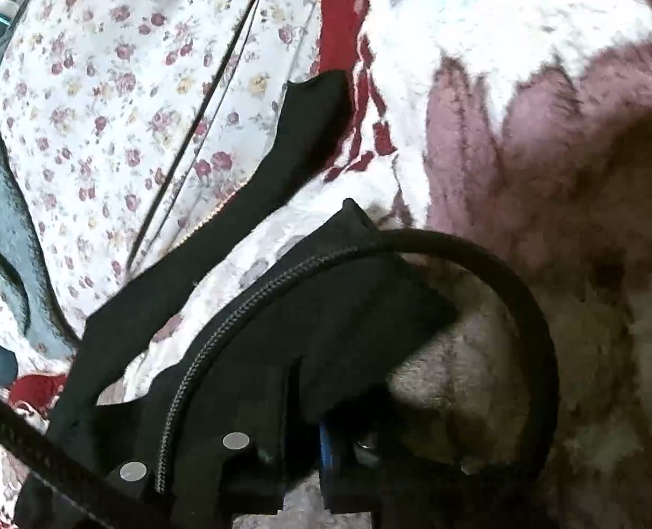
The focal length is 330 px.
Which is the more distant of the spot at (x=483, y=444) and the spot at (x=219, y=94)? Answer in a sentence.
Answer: From the camera's viewpoint, the farther of the spot at (x=483, y=444) and the spot at (x=219, y=94) is the spot at (x=219, y=94).
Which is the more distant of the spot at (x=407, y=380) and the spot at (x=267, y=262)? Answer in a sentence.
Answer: From the camera's viewpoint, the farther of the spot at (x=407, y=380) and the spot at (x=267, y=262) is the spot at (x=267, y=262).
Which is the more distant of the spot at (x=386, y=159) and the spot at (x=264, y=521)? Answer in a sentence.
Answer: From the camera's viewpoint, the farther of the spot at (x=386, y=159) and the spot at (x=264, y=521) is the spot at (x=386, y=159).
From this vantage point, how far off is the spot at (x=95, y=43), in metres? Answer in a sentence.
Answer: The spot at (x=95, y=43) is at a depth of 0.312 m.
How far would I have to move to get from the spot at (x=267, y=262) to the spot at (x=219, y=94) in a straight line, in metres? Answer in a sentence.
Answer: The estimated distance from the spot at (x=219, y=94) to the spot at (x=267, y=262) is 0.238 m.
